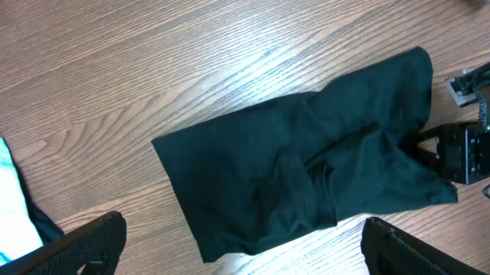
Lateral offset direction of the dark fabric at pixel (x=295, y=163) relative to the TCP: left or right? Right, that's it.
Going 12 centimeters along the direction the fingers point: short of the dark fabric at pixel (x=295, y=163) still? yes
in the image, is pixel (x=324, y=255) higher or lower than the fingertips Pixel (x=324, y=255) is lower in the image.
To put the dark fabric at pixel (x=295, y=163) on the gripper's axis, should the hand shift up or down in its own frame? Shift down.
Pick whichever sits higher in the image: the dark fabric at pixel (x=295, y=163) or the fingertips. In the image, the dark fabric at pixel (x=295, y=163) appears higher than the fingertips.
